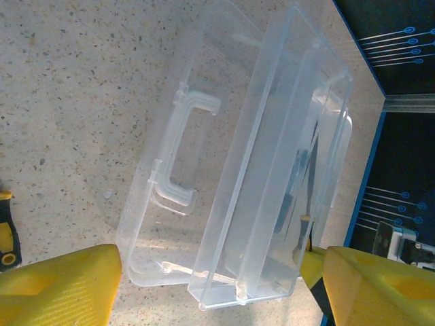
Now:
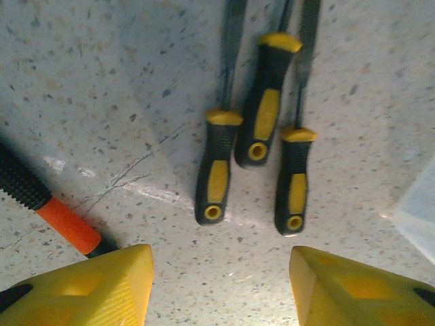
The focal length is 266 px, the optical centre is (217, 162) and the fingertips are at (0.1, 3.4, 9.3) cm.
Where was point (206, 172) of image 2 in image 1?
out of view
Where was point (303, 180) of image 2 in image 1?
[7, 227]
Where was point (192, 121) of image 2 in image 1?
out of view
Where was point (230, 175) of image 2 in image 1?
out of view
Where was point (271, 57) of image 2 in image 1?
out of view
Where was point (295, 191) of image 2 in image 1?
[1, 235]
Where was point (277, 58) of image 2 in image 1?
out of view
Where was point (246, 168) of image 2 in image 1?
out of view
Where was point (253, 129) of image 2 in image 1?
out of view
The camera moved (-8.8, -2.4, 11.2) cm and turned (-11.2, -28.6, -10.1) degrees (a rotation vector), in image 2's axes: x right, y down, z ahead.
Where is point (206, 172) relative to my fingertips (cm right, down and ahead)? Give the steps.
Match in image 1: out of view, so can't triangulate
Estimated depth ≈ 12.5 cm
Right of the camera = (x − centre x) × depth / focal length = (206 − 217) × 12.5 / 266 = -0.5 cm
Down from the camera = (y − centre y) × depth / focal length = (172 − 162) × 12.5 / 266 = 0.5 cm
Offset = (right, down, depth) − fingertips = (-0.5, 0.5, 12.5) − (0.1, 3.4, 9.3) = (-0.6, -2.9, 3.2) cm
Between the fingers? no
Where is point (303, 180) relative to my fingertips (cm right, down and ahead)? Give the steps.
Match in image 1: (7, 227)
Lens distortion: small
Corrected for the turn = (7, 227) rotated by (11.2, 28.6, 10.1) degrees = (171, 146)
Shift in x = 171 − 303 = -132 px
Pixels from centre = 171 − 217 = -46 px
Depth = (focal length × move right − pixels from centre × move ahead) / shift = (266 × (-8.8) − (-46) × 11.2) / (-132) = (-2340.8 − (-515.2)) / (-132) = -1825.6 / (-132) = 13.8 cm
Right of the camera = (x − centre x) × depth / focal length = (303 − 217) × 13.8 / 266 = 4.5 cm
Down from the camera = (y − centre y) × depth / focal length = (180 − 162) × 13.8 / 266 = 0.9 cm
Offset = (right, down, depth) − fingertips = (4.5, 0.9, 13.8) − (0.1, 3.4, 9.3) = (4.4, -2.5, 4.5) cm
Between the fingers? no
